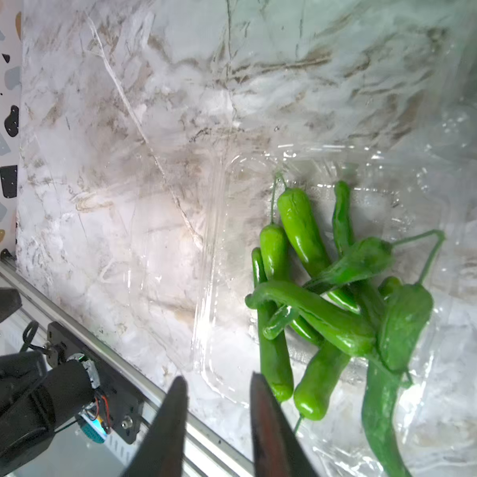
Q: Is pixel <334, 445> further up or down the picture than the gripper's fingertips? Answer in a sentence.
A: In the picture, pixel <334, 445> appears further down.
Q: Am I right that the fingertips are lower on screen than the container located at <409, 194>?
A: Yes.
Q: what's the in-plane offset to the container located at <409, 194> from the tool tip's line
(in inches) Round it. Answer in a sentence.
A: I'd say 5 inches right and 1 inch up.
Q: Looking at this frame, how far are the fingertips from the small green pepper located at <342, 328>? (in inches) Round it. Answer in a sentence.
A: The fingertips are 3 inches from the small green pepper located at <342, 328>.
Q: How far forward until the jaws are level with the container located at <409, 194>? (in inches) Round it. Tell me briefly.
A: Around 4 inches to go.
